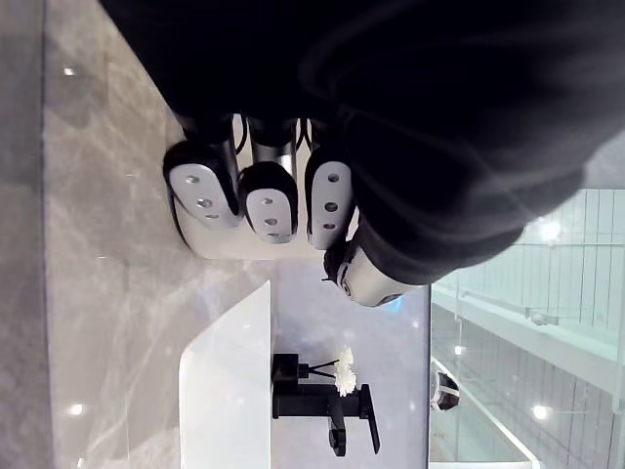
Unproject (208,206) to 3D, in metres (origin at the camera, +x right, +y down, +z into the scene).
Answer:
(-0.042, -0.014, 0.112)

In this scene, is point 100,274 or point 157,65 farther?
point 100,274

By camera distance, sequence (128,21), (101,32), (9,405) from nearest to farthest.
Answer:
1. (128,21)
2. (9,405)
3. (101,32)

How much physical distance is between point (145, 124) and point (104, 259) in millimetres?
60

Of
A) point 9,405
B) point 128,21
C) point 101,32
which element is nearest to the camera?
point 128,21

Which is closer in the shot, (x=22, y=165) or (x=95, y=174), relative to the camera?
(x=22, y=165)

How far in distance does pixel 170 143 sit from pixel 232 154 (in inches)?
2.42

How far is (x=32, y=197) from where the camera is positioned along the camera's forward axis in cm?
7.6

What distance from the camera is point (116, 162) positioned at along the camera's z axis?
0.354 ft

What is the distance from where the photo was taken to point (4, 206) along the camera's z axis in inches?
2.73

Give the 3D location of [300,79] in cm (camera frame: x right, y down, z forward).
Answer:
(-0.4, -3.3, 5.9)

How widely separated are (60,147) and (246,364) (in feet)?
1.352

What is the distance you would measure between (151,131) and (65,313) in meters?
0.081

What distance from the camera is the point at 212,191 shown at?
10.5cm

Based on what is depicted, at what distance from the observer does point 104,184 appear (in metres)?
0.103

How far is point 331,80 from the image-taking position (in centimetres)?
5.5

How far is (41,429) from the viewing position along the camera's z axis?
0.265ft

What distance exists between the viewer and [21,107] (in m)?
0.071

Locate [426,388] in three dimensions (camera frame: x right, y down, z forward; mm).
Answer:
(219, 293, 595)

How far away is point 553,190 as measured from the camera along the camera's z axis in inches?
2.20

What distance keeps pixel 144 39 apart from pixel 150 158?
8.6 cm

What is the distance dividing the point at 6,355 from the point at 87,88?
3.10 inches

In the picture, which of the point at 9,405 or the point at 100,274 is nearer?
the point at 9,405
